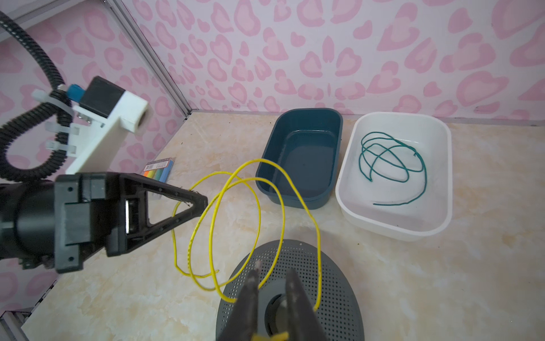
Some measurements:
**Question:** Given that the dark teal plastic tub at (x=303, y=145) won't move, must the white tub at (x=409, y=222) go left or right to reach it?
**Answer:** left

**Question:** To get the grey perforated spool at (x=339, y=316) onto the dark teal plastic tub at (x=303, y=145), is the required image direction down or up?
**Answer:** up

**Question:** Looking at this shot, are the fingertips on the right side of the grey perforated spool at (x=339, y=316)? Answer yes or no.
**Answer:** no

**Question:** Which vertical direction in the frame gets the white tub at (x=409, y=222) over to the dark teal plastic tub at (x=303, y=145)?
**Answer:** up

**Question:** The dark teal plastic tub at (x=303, y=145) is staying where it is; to get the white tub at (x=409, y=222) there, must it go farther from the camera or closer to it?
**Answer:** farther

**Question:** If the grey perforated spool at (x=339, y=316) were pushed to the dark teal plastic tub at (x=303, y=145), would it move closer to the viewer or farther from the viewer?
**Answer:** farther

